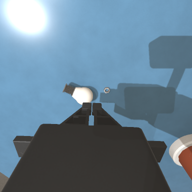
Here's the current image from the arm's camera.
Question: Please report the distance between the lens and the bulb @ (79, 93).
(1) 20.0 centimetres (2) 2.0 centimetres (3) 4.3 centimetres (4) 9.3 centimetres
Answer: (1)

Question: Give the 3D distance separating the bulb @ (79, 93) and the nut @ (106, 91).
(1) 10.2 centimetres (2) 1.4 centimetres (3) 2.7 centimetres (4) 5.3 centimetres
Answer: (4)

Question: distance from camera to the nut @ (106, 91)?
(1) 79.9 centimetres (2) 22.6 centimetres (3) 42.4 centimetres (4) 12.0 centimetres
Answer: (2)

